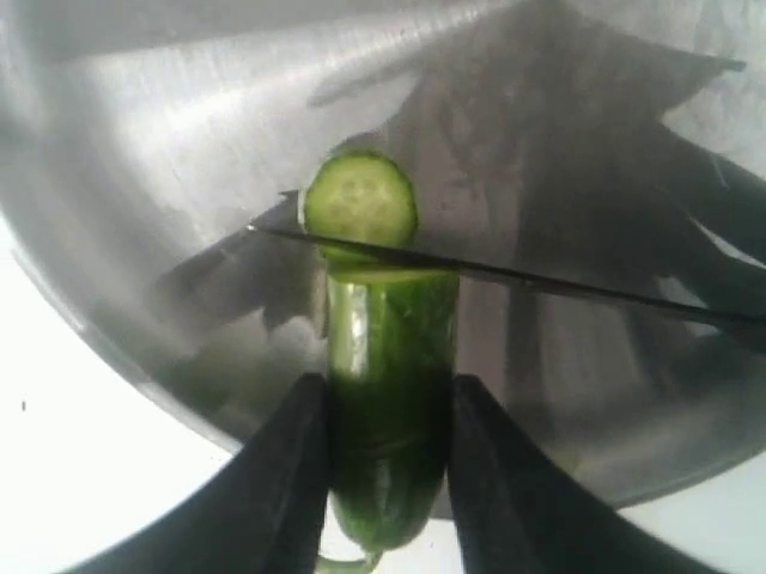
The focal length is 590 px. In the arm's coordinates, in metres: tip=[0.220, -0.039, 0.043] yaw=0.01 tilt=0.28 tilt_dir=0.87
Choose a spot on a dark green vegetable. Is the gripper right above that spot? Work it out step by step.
Dark green vegetable: pixel (389, 408)
Going straight down, the gripper lands at: (389, 417)
Error right in the picture ≈ -0.003 m
Error up in the picture ≈ 0.009 m
Picture right, in the arm's axes = (cos(yaw), sin(yaw)) = (cos(0.01), sin(0.01)) = (1.000, 0.010)
Picture up, in the arm's axes = (-sin(yaw), cos(yaw)) = (-0.010, 1.000)
Move = error right * picture right + error up * picture up = -0.003 * (1.000, 0.010) + 0.009 * (-0.010, 1.000) = (-0.003, 0.009) m
Goal = tip + move = (0.220, -0.039) + (-0.003, 0.009) = (0.217, -0.030) m
Distance to move = sqrt((-0.003)^2 + 0.009^2) = 0.009 m
Lined up (within 0.02 m)? 0.009 < 0.02, so yes
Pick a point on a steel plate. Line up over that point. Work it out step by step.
Steel plate: pixel (145, 133)
Going straight down, the gripper lands at: (389, 417)
Error right in the picture ≈ -0.048 m
Error up in the picture ≈ 0.057 m
Picture right, in the arm's axes = (cos(yaw), sin(yaw)) = (cos(0.01), sin(0.01)) = (1.000, 0.010)
Picture up, in the arm's axes = (-sin(yaw), cos(yaw)) = (-0.010, 1.000)
Move = error right * picture right + error up * picture up = -0.048 * (1.000, 0.010) + 0.057 * (-0.010, 1.000) = (-0.049, 0.057) m
Goal = tip + move = (0.220, -0.039) + (-0.049, 0.057) = (0.171, 0.018) m
Distance to move = sqrt((-0.049)^2 + 0.057^2) = 0.075 m
Lined up already (within 0.02 m)? 0.075 >= 0.02, so no
